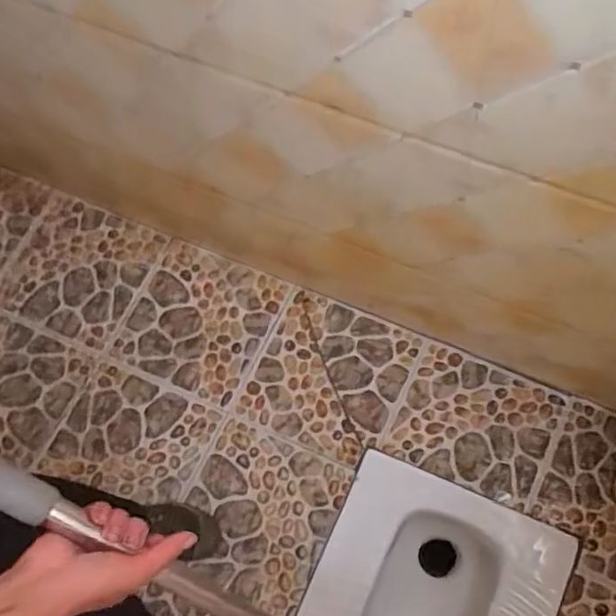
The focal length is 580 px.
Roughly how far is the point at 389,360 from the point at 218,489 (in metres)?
0.42

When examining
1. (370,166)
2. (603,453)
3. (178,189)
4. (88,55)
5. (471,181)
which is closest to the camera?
(471,181)

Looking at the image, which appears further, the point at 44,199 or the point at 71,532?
the point at 44,199

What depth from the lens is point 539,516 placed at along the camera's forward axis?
39.52 inches

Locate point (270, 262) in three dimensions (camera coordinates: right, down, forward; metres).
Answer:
(-0.067, -0.087, 1.234)

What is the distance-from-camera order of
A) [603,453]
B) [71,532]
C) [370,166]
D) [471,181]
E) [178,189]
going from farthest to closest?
1. [178,189]
2. [603,453]
3. [370,166]
4. [471,181]
5. [71,532]

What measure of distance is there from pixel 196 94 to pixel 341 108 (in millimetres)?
234

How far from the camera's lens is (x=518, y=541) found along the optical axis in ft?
3.26

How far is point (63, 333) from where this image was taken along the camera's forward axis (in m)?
1.32

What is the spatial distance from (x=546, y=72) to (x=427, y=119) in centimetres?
14.5

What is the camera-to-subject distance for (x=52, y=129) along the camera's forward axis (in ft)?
3.93

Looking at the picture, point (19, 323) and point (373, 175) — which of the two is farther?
point (19, 323)

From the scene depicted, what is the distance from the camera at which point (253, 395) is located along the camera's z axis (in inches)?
46.65

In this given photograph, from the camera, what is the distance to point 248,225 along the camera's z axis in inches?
44.40

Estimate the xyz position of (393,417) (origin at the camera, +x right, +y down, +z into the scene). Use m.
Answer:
(0.174, 0.221, 1.114)

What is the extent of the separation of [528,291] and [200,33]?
1.747 feet

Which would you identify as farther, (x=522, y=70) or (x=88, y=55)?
(x=88, y=55)

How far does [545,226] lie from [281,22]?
0.36 meters

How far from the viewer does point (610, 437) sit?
3.343 feet

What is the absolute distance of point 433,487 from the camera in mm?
1059

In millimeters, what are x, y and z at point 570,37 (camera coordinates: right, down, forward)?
(213, -214, 467)

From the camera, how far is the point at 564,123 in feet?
1.77

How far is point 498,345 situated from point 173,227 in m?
0.75
